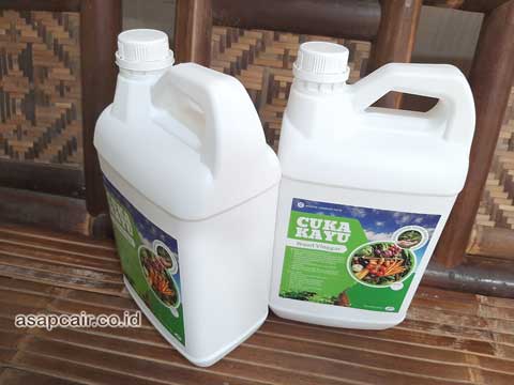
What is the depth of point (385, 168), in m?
0.39
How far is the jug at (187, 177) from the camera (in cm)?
42.4
